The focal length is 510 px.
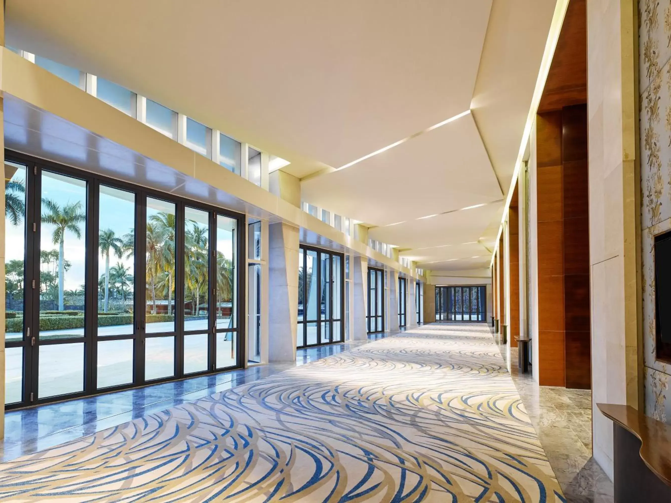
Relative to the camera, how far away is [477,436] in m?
4.79

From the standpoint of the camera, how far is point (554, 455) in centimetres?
415

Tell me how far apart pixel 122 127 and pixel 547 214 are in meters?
5.93

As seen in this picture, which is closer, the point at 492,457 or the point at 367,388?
the point at 492,457

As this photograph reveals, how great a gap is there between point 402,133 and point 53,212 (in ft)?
17.7

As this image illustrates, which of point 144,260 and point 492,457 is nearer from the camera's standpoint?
point 492,457

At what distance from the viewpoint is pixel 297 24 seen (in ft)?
17.2

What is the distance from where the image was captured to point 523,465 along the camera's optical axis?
12.8 ft

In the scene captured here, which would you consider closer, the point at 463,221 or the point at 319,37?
the point at 319,37

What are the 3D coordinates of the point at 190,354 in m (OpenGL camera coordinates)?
(-2.55, -1.82, -8.95)

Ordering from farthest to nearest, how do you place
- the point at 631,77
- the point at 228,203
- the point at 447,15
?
1. the point at 228,203
2. the point at 447,15
3. the point at 631,77

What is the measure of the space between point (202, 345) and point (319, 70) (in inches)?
214

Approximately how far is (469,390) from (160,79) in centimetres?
600

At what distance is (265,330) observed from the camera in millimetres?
11102

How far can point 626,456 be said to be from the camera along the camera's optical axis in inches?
105

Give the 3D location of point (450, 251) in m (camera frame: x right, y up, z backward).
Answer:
(6.18, -0.01, -26.92)

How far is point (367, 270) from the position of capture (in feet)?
64.3

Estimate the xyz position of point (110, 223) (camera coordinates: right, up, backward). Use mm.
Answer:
(-3289, 406, -7464)

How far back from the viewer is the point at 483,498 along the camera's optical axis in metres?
3.27

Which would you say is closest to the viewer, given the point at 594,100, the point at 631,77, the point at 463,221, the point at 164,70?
the point at 631,77

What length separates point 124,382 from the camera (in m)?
7.60

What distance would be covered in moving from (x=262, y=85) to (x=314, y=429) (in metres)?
4.32

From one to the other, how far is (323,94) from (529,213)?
4584mm
